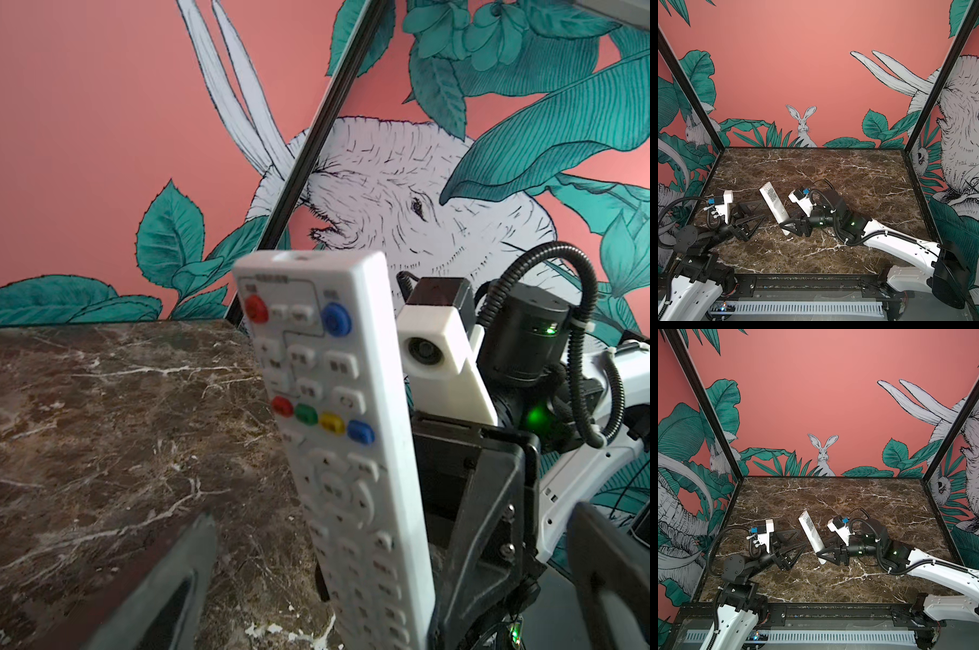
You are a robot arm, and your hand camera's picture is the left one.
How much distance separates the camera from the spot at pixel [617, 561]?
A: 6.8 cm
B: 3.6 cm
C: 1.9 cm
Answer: A
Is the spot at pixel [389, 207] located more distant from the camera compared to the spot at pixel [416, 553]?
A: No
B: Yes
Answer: B
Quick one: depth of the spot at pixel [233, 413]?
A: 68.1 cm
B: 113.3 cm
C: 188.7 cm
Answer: A
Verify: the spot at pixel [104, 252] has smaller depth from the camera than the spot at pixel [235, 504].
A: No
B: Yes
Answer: A
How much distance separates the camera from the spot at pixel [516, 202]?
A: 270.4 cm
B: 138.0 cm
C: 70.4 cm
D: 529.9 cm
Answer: C
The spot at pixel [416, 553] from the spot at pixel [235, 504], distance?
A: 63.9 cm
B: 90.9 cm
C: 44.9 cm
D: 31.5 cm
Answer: C
